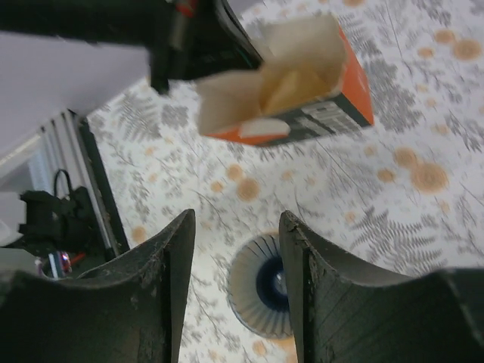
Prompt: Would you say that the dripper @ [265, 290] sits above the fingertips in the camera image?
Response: no

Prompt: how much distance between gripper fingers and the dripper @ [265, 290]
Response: 8.5 inches

